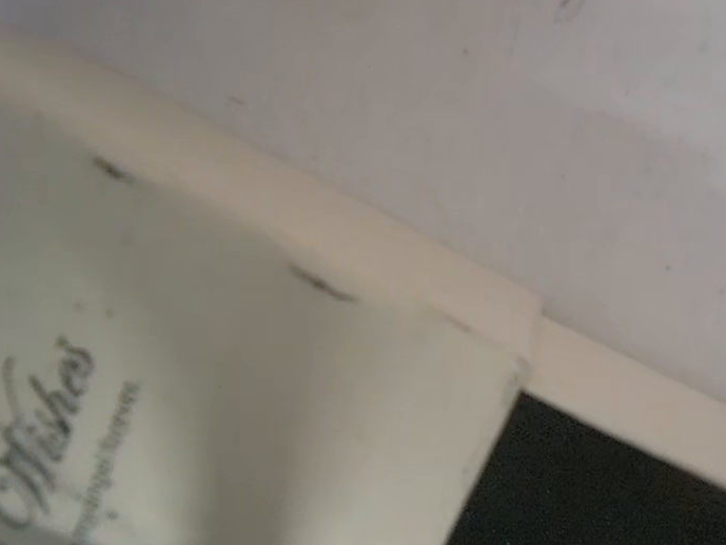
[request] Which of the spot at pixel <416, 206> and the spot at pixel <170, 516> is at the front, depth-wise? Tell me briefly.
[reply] Going with the spot at pixel <170, 516>.
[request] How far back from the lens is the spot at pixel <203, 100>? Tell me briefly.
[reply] Somewhere near 4.2in.
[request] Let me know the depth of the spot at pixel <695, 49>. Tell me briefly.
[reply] The depth is 3.6in.
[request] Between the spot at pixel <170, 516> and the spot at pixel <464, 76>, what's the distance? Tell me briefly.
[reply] Approximately 2.5in.
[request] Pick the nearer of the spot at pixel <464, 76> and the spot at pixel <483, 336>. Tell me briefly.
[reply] It's the spot at pixel <483, 336>.
